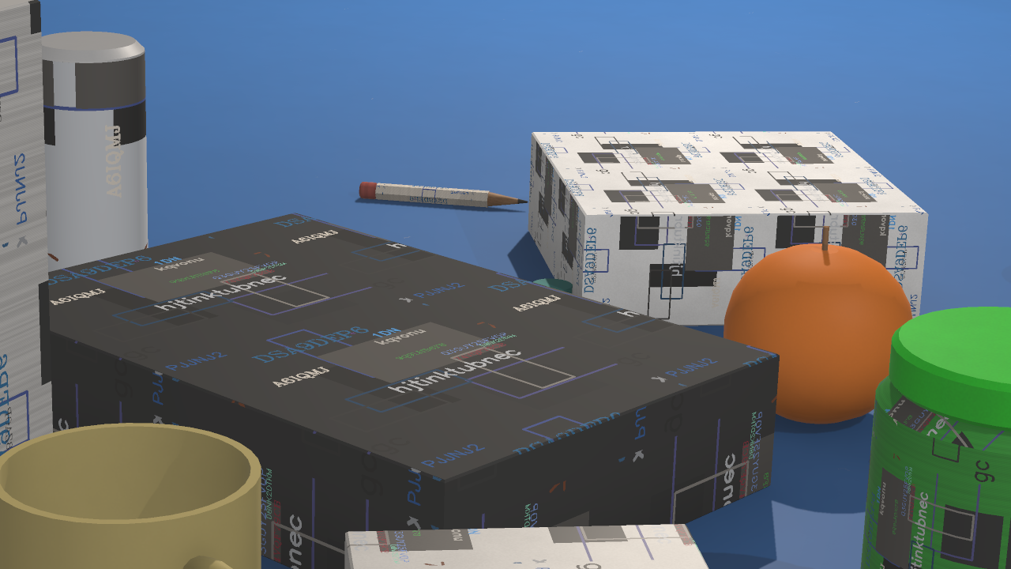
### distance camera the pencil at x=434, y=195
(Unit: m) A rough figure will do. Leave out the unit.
1.29

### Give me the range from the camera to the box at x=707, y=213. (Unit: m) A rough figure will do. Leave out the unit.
1.08

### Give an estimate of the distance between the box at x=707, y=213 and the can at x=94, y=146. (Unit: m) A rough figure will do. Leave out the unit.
0.29

